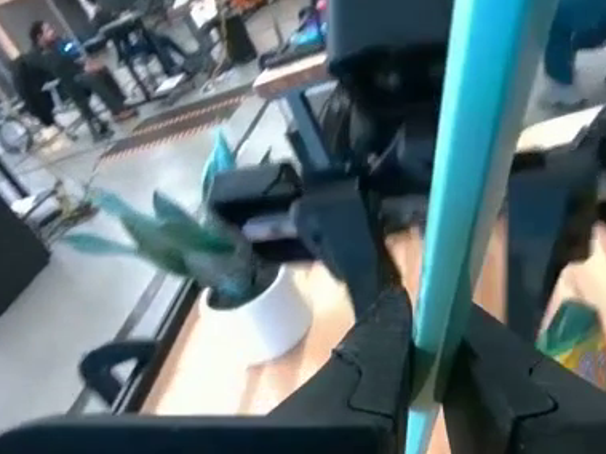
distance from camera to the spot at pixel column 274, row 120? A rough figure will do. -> 4.5 m
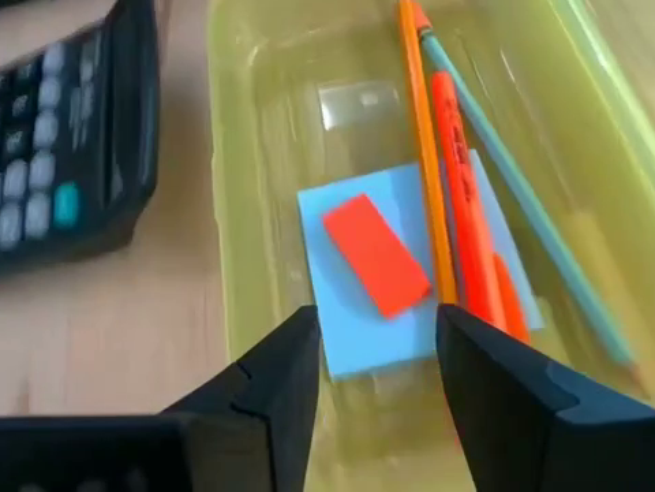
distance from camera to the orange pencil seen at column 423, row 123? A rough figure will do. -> 0.2 m
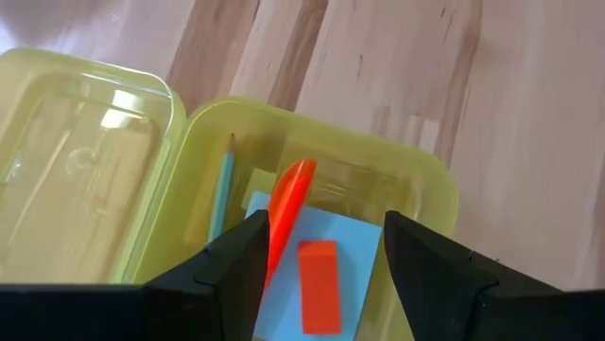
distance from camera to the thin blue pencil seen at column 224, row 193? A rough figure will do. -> 0.2 m
